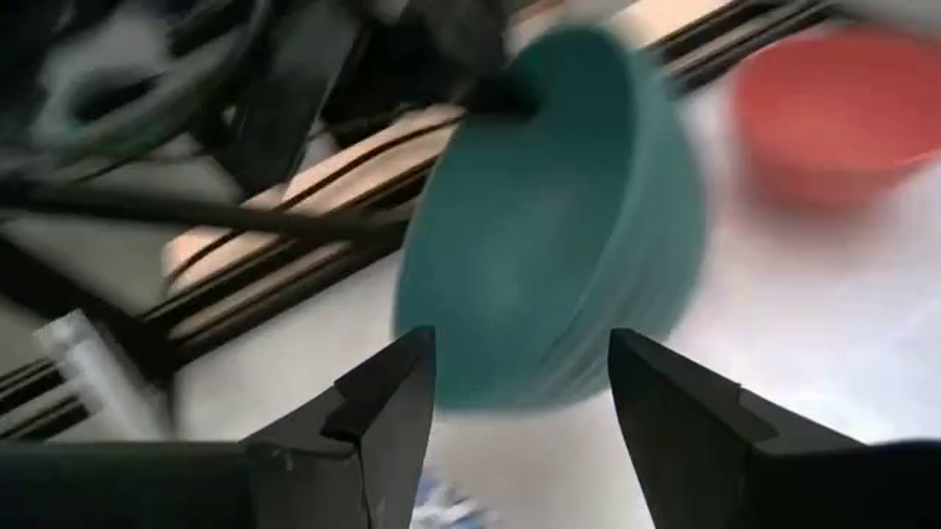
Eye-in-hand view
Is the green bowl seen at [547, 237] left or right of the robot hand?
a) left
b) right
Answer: b
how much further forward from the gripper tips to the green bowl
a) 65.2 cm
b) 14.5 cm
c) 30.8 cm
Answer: b
